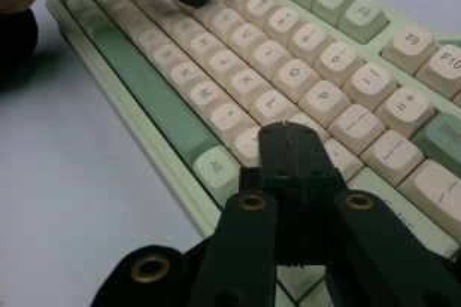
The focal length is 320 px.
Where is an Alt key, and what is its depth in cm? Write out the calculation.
Location: (217, 167)
Edge pixels: (205, 184), (236, 161)
Size in the image = sqrt((236 - 205)^2 + (184 - 161)^2) = 39 px
Actual size ≈ 1.6 cm
Depth = focal length * actual size / size in the image = 320 * 1.6 / 39 = 13.1 cm
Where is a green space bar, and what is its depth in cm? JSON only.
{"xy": [148, 90], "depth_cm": 16.9}
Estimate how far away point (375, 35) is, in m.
0.161
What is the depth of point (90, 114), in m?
0.202
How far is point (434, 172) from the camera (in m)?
0.119
